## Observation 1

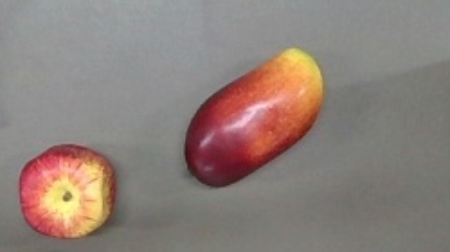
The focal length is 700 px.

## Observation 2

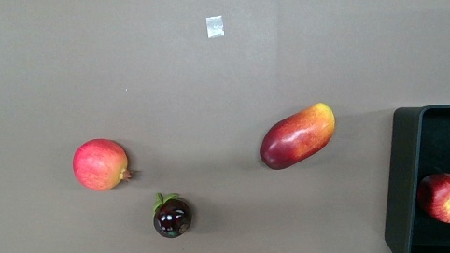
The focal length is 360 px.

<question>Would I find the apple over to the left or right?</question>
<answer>Right.</answer>
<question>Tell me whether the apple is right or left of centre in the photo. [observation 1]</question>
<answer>Left.</answer>
